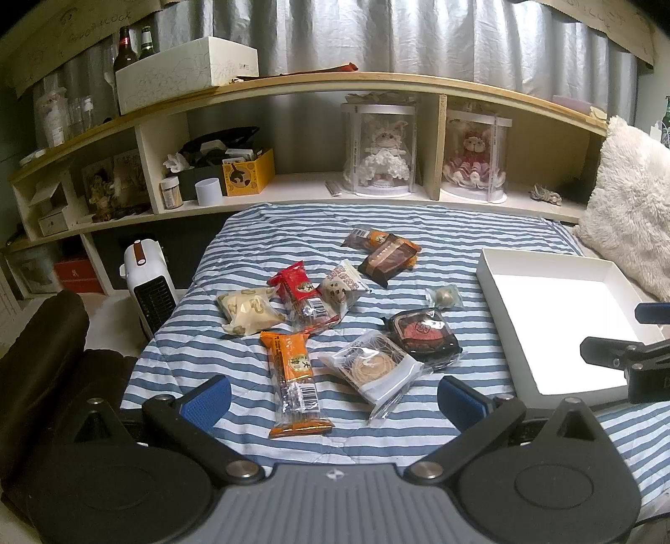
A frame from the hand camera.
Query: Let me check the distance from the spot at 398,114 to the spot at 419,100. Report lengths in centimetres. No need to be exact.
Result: 7
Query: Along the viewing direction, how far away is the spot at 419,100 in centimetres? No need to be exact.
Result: 59
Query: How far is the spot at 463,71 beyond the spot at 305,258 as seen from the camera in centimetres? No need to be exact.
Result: 19
